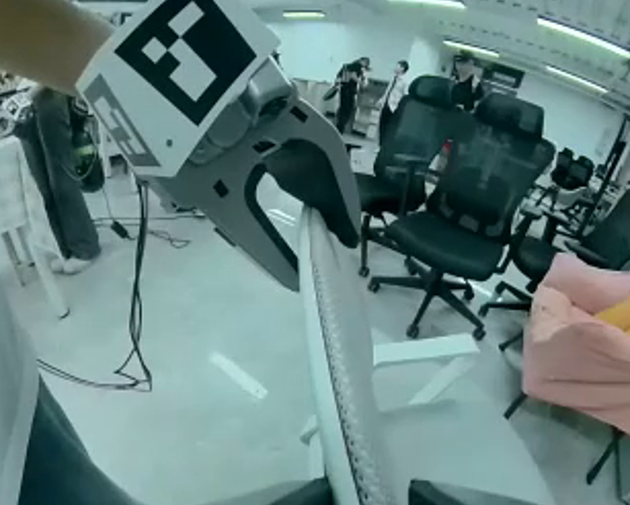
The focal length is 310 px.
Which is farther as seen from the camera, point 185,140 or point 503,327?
point 503,327

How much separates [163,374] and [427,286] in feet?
4.283

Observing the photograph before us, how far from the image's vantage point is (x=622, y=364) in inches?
23.48

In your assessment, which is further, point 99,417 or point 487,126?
point 487,126

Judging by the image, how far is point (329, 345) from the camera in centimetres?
12.4

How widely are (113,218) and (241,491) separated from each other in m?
2.132

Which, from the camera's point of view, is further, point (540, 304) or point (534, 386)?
point (540, 304)

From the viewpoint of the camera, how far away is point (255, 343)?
1.298 m

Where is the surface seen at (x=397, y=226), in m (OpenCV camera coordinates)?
(0.370, -0.125, 1.413)

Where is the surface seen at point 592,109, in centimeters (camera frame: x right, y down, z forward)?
(445.6, -274.8, 401.0)

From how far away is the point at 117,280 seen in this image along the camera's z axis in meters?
1.610

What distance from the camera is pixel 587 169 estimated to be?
4339 millimetres

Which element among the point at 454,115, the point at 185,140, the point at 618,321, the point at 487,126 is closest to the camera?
the point at 185,140

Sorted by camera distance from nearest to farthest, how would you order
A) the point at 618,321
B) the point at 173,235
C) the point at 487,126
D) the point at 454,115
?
the point at 618,321 → the point at 487,126 → the point at 454,115 → the point at 173,235

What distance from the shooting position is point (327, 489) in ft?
0.272

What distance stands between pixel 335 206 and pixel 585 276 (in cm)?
136.4

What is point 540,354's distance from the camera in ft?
2.741

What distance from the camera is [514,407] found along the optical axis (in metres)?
0.896

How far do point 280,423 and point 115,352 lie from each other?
2.541ft

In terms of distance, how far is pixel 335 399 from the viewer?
0.106 meters

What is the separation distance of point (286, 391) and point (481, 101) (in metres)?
1.659

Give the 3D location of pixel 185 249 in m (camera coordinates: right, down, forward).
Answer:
(-0.798, -0.037, 1.939)

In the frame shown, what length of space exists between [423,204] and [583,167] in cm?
502.0
